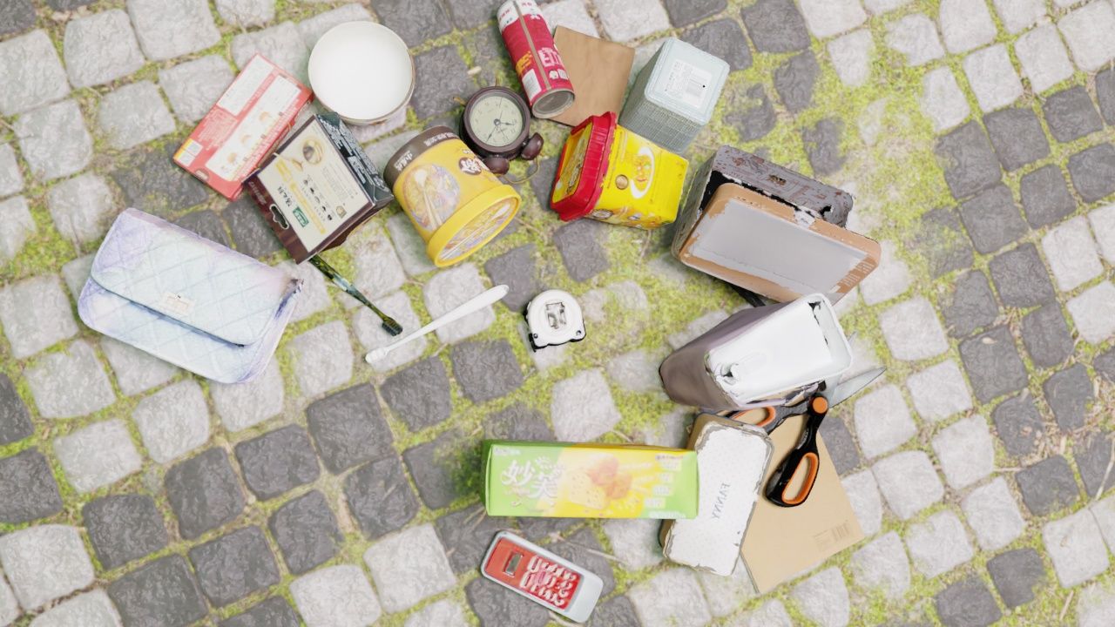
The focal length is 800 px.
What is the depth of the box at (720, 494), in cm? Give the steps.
Opposite edges: (739, 421), (694, 568)
Physical span ~ 17.2 cm
Apparent span = sqrt((739 - 694)**2 + (568 - 421)**2) = 154 px
Depth = focal length * physical span / apparent span = 800 * 17.2 / 154 = 89.4 cm
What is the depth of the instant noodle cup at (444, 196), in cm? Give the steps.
Opposite edges: (409, 140), (487, 243)
Physical span ~ 14.1 cm
Apparent span = sqrt((487 - 409)**2 + (243 - 140)**2) = 129 px
Depth = focal length * physical span / apparent span = 800 * 14.1 / 129 = 87.4 cm
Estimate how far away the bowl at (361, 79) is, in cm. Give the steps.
Opposite edges: (308, 73), (415, 73)
Physical span ~ 12.0 cm
Apparent span = 415 - 308 = 107 px
Depth = focal length * physical span / apparent span = 800 * 12.0 / 107 = 89.7 cm
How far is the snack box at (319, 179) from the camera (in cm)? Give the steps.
Opposite edges: (282, 143), (348, 235)
Physical span ~ 12.2 cm
Apparent span = sqrt((348 - 282)**2 + (235 - 143)**2) = 113 px
Depth = focal length * physical span / apparent span = 800 * 12.2 / 113 = 86.4 cm
